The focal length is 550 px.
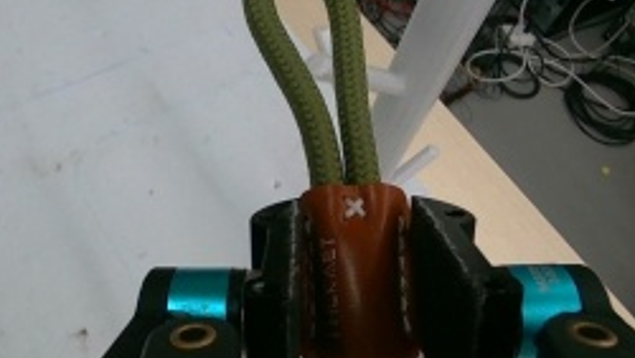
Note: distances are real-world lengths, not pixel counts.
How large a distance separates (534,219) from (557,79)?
1.118 meters

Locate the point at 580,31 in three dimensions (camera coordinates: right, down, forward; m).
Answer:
(0.700, -0.390, 1.527)

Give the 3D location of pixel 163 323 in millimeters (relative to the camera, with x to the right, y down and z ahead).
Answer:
(-20, 19, 69)

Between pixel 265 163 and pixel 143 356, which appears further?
pixel 265 163

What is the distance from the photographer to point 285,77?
101 mm

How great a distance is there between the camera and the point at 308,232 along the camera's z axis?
0.098 m

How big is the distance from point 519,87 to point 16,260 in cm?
129.4

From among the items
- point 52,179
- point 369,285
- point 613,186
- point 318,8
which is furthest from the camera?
point 613,186

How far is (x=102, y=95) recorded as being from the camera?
393mm

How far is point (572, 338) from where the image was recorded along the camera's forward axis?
0.217ft

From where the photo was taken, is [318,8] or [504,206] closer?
[504,206]

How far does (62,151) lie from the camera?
0.363 meters

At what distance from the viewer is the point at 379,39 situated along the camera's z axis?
19.76 inches

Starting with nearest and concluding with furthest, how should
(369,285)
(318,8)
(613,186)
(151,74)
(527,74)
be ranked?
(369,285), (151,74), (318,8), (613,186), (527,74)

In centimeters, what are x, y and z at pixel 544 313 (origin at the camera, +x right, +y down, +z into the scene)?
(3.1, 1.8, 7.5)

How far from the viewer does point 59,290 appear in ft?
1.032

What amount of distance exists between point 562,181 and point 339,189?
1.292 metres

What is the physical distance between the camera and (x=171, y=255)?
34.0 cm

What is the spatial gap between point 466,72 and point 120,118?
112.7 cm

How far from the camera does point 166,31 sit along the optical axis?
1.427 feet

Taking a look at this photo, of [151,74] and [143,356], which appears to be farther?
[151,74]

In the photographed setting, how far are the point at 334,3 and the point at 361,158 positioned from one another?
1.27 inches

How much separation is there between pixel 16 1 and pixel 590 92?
134.3 cm
